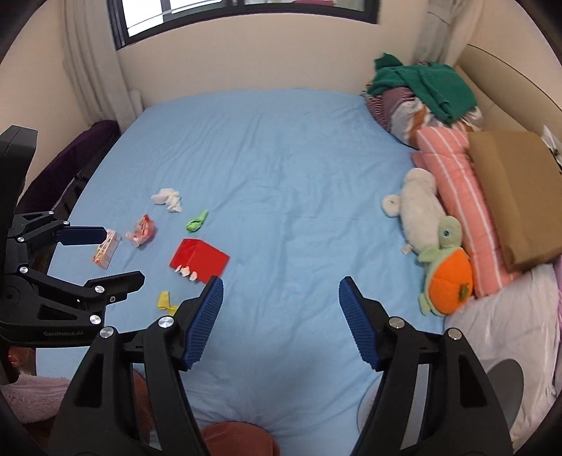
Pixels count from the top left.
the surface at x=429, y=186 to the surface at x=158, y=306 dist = 80 cm
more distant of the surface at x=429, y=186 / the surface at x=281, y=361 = The surface at x=429, y=186
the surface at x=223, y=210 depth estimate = 58 cm
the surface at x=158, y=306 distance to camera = 43 cm
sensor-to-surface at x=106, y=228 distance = 56 cm
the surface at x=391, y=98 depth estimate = 72 cm
